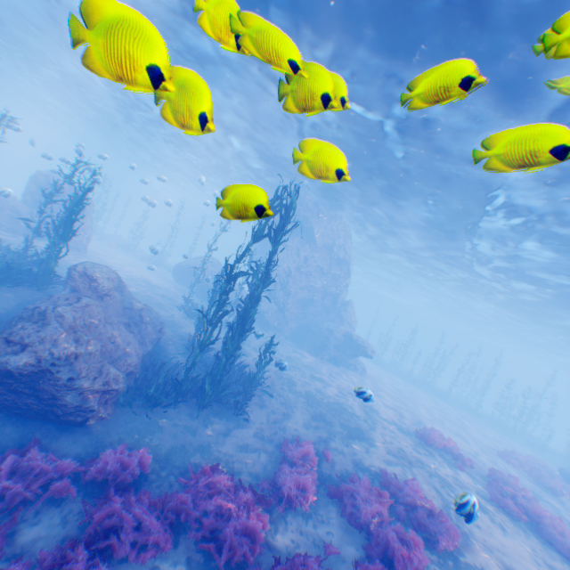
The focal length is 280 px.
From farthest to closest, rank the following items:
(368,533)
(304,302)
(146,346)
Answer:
1. (304,302)
2. (146,346)
3. (368,533)

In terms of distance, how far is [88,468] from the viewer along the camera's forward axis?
21.5ft

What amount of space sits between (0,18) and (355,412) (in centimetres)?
3436

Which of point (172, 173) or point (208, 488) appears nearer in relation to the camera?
point (208, 488)

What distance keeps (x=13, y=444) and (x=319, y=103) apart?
9160 millimetres

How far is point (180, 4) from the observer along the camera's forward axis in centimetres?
1159

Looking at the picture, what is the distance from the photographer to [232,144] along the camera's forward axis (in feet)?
74.5

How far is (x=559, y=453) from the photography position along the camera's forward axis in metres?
30.1

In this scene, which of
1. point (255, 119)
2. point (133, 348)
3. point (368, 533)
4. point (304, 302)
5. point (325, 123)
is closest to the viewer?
point (368, 533)

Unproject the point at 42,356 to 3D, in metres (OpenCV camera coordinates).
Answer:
(-5.85, 1.73, 6.88)

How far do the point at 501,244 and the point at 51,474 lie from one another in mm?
24008

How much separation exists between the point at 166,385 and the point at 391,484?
8.24 meters

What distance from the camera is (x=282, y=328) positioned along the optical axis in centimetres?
2538

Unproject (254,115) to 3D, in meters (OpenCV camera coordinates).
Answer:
(-1.84, -10.19, 17.11)

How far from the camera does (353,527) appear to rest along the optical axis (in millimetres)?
7336

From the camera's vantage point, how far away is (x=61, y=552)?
15.9 ft

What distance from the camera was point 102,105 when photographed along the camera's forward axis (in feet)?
90.5

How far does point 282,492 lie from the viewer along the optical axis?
309 inches

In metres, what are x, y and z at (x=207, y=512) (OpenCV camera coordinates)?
(-1.73, 5.12, 6.41)

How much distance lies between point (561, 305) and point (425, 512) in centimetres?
2593

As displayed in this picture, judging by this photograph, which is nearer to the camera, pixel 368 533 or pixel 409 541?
pixel 409 541

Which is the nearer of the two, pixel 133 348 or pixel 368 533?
pixel 368 533

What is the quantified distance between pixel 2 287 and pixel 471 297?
40831 mm
